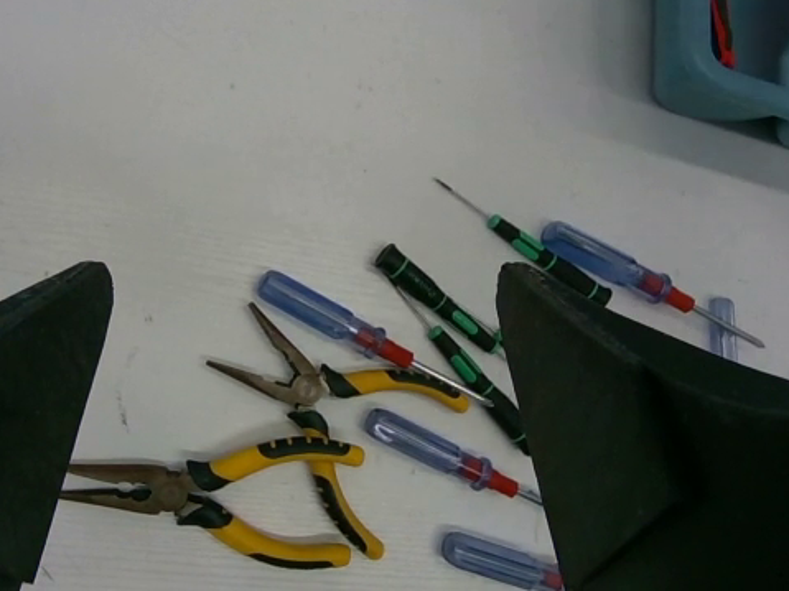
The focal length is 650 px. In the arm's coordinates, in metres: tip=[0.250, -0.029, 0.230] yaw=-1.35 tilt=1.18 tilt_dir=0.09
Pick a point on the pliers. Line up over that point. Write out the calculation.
Pliers: pixel (152, 488)
Where the gripper would land: (200, 340)
Gap right in the picture ≈ -0.021 m
Gap up in the picture ≈ -0.076 m
Picture right, in the arm's axes = (cos(yaw), sin(yaw)) = (cos(-1.35), sin(-1.35)) = (0.219, -0.976)
Picture up, in the arm's axes = (-sin(yaw), cos(yaw)) = (0.976, 0.219)
Move = gap right × picture right + gap up × picture up = -0.021 × (0.219, -0.976) + (-0.076) × (0.976, 0.219) = (-0.079, 0.004) m
Target = tip + move = (0.250, -0.029) + (-0.079, 0.004) = (0.171, -0.025) m
Length of the move = √((-0.079)² + 0.004²) = 0.079 m
Lined up before the move (within 0.02 m)? 0.079 ≥ 0.02, so no
